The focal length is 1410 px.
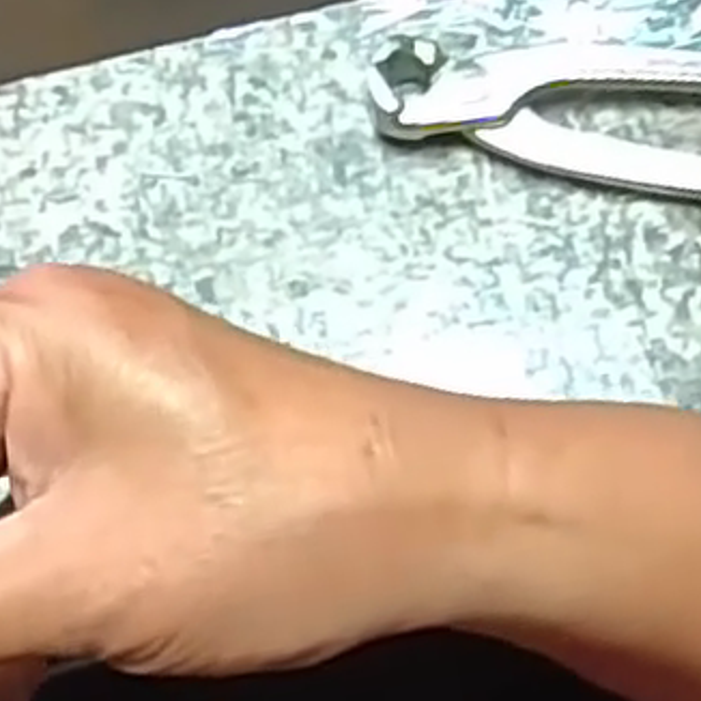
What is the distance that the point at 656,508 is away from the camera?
0.24 meters

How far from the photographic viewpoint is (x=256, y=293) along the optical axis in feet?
1.18

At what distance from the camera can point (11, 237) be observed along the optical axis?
368mm

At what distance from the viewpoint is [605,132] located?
37.0cm

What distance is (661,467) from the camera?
0.814 feet

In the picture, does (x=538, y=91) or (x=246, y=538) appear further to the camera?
(x=538, y=91)

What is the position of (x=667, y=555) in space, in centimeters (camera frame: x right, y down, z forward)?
(5.4, 3.5, 24.3)

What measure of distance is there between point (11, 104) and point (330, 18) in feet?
0.29

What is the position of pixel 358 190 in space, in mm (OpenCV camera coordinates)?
(2, -42, 368)

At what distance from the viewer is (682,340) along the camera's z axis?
0.35 meters

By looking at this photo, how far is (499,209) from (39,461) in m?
0.17

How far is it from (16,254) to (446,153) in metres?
0.11

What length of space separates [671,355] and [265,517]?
16.4 cm

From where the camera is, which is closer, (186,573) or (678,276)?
(186,573)

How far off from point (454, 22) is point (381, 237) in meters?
0.07

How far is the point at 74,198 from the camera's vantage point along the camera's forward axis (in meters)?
0.37

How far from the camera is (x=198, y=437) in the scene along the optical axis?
0.720 feet

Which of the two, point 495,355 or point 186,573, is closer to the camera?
point 186,573

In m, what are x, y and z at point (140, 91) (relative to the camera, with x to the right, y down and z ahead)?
(-0.056, -0.070, 0.379)

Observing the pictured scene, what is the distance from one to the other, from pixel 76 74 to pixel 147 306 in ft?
0.56

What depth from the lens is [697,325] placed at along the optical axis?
35.3 centimetres
